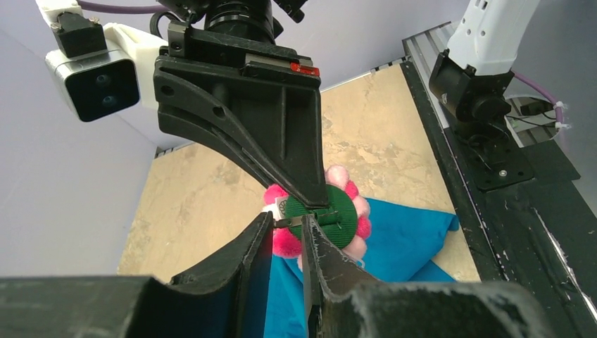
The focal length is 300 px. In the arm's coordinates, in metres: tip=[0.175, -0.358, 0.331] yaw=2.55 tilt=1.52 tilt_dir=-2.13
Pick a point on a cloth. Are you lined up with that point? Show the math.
Cloth: at (405, 242)
Spot straight below the gripper: (414, 333)
Offset right in the picture ~ 0.018 m, ignoring height (the point only appears left of the landing spot because of the viewpoint)
Offset up in the picture ~ 0.099 m
Picture right, in the arm's axes = (cos(yaw), sin(yaw)) = (cos(2.55), sin(2.55)) = (-0.830, 0.558)
Picture up, in the arm's axes = (-sin(yaw), cos(yaw)) = (-0.558, -0.830)
Move = offset right * picture right + offset up * picture up = 0.018 * (-0.830, 0.558) + 0.099 * (-0.558, -0.830) = (-0.070, -0.072) m
New position = tip + move = (0.175, -0.358) + (-0.070, -0.072) = (0.105, -0.430) m
Distance to move = sqrt((-0.070)**2 + (-0.072)**2) = 0.100 m
Lined up (within 0.02 m)? 0.100 >= 0.02, so no
